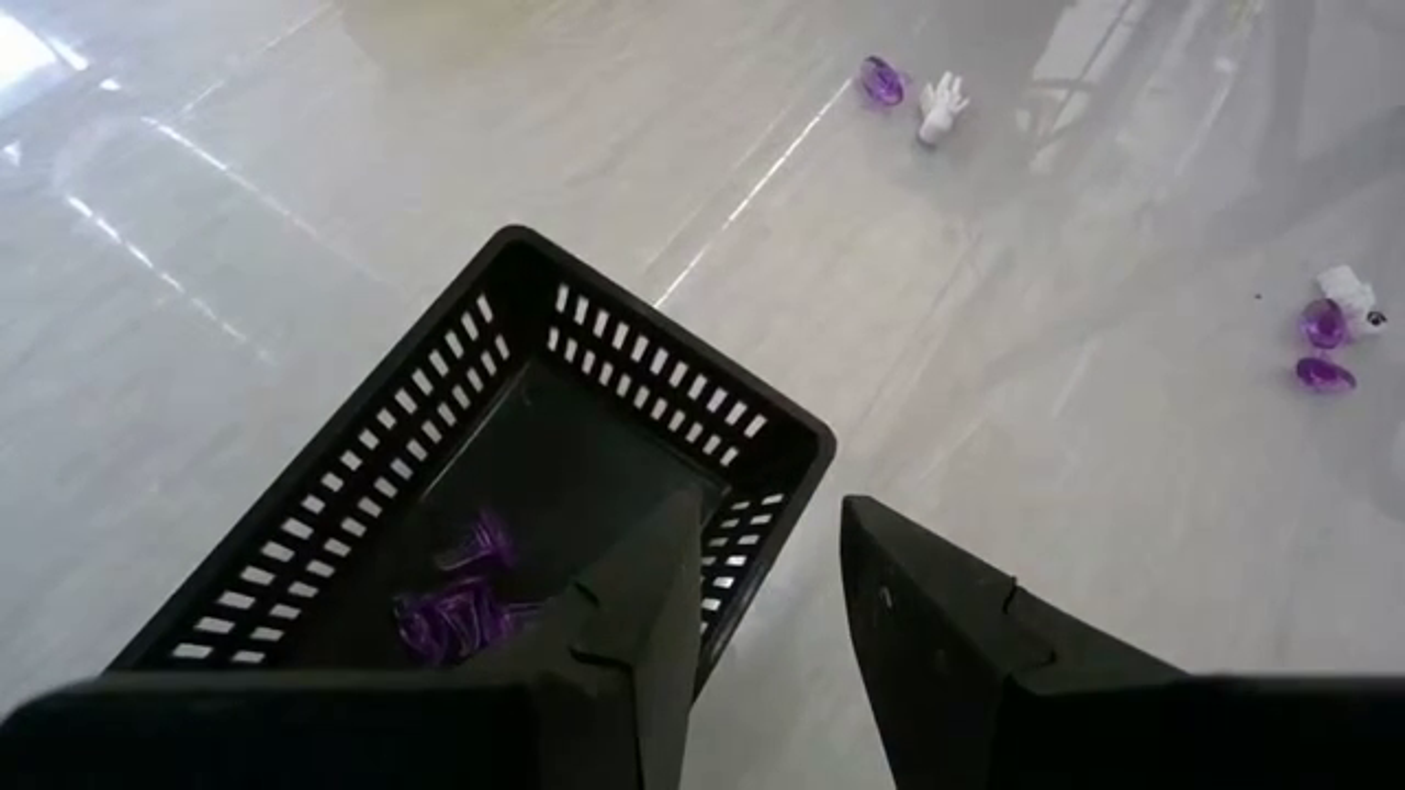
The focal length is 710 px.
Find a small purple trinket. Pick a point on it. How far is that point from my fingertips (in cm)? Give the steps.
Where the fingertips would meet: at (774, 526), depth: about 11.0 cm
Small purple trinket: at (1324, 376), depth: about 30.8 cm
Ahead = object depth - fingertip depth = 30.8 - 11.0 = 19.8 cm
Right of the fingertips: about 26.0 cm
Down from the fingertips: about -3.0 cm
Straight-line distance = sqrt(ahead^2 + right^2 + down^2) = sqrt(19.8^2 + 26.0^2 + (-3.0)^2) = 32.8 cm
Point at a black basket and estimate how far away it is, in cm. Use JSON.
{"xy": [549, 409], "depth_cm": 23.6}
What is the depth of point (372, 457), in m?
0.189
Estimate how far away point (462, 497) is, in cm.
22.3
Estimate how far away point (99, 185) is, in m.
0.233
